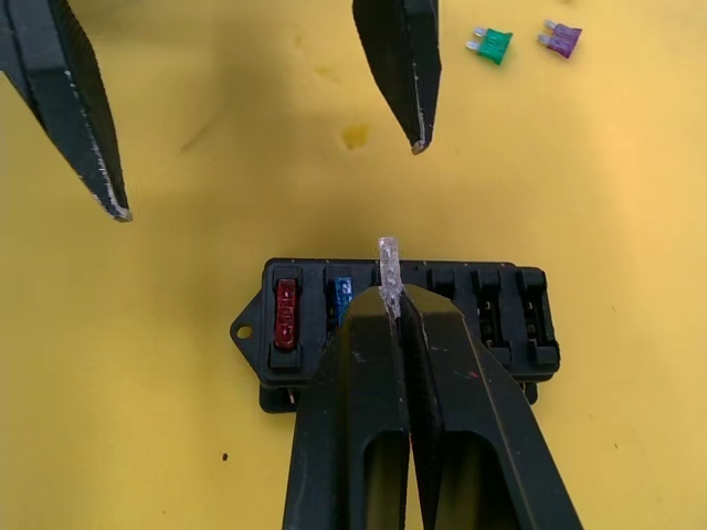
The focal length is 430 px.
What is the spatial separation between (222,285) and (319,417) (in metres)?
0.093

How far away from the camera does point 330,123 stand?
0.571 feet

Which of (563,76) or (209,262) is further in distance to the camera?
(563,76)

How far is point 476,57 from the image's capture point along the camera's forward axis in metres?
0.194

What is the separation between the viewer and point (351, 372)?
0.214 ft

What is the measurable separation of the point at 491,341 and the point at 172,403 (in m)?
0.100

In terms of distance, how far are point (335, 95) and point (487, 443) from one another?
0.509 feet

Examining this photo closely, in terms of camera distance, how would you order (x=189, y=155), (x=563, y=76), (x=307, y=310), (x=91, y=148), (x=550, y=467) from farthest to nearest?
(x=563, y=76) → (x=189, y=155) → (x=307, y=310) → (x=91, y=148) → (x=550, y=467)

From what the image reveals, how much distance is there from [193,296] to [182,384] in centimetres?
2.8

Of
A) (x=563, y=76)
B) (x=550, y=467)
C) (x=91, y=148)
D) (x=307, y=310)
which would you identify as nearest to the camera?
(x=550, y=467)

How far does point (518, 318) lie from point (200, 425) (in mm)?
103

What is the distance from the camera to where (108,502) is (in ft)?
0.406

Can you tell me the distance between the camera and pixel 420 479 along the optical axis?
0.222 feet

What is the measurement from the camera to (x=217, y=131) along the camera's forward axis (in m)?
0.165

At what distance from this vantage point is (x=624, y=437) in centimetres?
14.8

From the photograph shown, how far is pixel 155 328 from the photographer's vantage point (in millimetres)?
139

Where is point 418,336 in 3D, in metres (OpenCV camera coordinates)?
(0.011, 0.012, 0.075)

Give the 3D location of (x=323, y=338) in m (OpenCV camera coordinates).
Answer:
(-0.009, 0.020, 0.127)

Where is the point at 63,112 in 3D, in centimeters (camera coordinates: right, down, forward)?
(-5.8, -3.1, 8.6)

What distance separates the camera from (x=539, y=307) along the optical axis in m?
0.137

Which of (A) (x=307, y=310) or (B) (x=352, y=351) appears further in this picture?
(A) (x=307, y=310)

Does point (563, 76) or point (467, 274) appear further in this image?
point (563, 76)

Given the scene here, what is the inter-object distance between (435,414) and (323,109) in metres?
0.144
